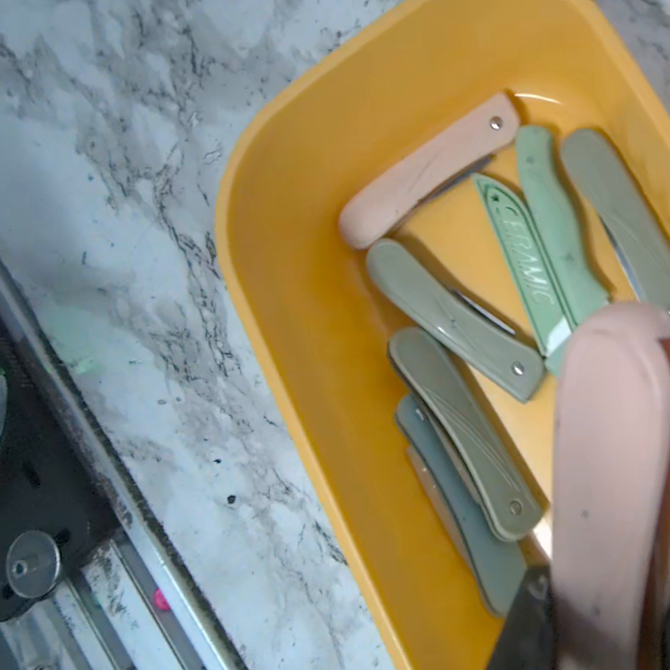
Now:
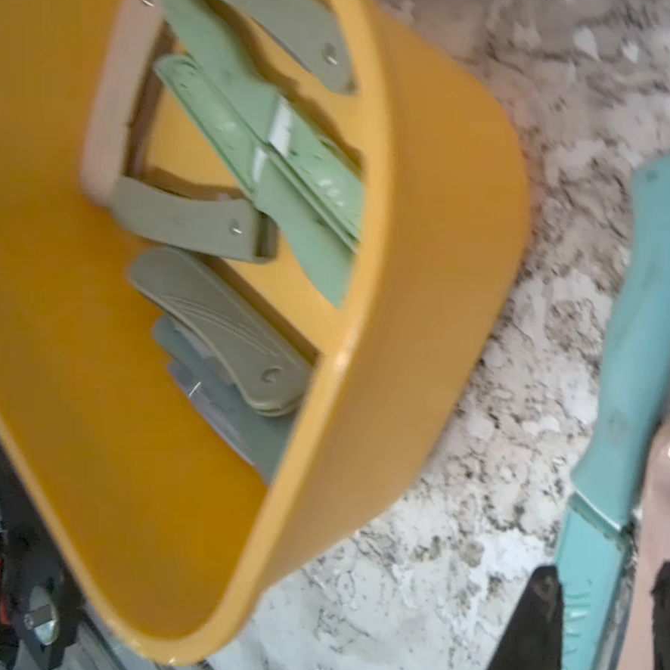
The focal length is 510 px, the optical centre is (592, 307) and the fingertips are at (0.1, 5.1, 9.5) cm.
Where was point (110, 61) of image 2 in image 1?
[431, 144]
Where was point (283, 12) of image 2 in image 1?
[637, 247]
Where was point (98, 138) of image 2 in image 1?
[382, 191]
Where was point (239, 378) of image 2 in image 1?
[491, 501]
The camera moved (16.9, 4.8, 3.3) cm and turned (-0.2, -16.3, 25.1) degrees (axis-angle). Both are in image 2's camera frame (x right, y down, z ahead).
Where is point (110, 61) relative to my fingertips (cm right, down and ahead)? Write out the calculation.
Match in image 1: (431, 144)
Lens distortion: small
With the camera's turn undone = (431, 144) rotated by (0.2, 16.3, -25.1) degrees = (527, 201)
Disparity in x = 527 - 110 = 417 px
Pixels from centre = 527 - 592 = -65 px
Depth = (focal length * move right - pixels from centre * move ahead) / disparity = (510 * 16.9 - (-65) * 3.3) / 417 = (8619 - (-214.5)) / 417 = 8833.5 / 417 = 21.2 cm
Right of the camera ≈ -20.1 cm
Down from the camera ≈ -9.6 cm
From the fingertips = (right, down, depth) - fingertips = (-20.1, -9.6, 21.2) - (0.1, 5.1, 9.5) = (-20.2, -14.7, 11.7) cm
Between the fingers? no
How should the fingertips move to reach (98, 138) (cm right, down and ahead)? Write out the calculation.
Match in image 1: (382, 191)
Lens distortion: small
With the camera's turn undone = (382, 191) rotated by (0.2, 16.3, -25.1) degrees = (507, 261)
Disparity in x = 507 - 98 = 409 px
Pixels from centre = 507 - 592 = -85 px
Depth = (focal length * move right - pixels from centre * move ahead) / disparity = (510 * 16.9 - (-85) * 3.3) / 409 = (8619 - (-280.5)) / 409 = 8899.5 / 409 = 21.8 cm
Right of the camera ≈ -21.2 cm
Down from the camera ≈ -6.8 cm
From the fingertips = (right, down, depth) - fingertips = (-21.2, -6.8, 21.8) - (0.1, 5.1, 9.5) = (-21.3, -11.9, 12.3) cm
Between the fingers? no
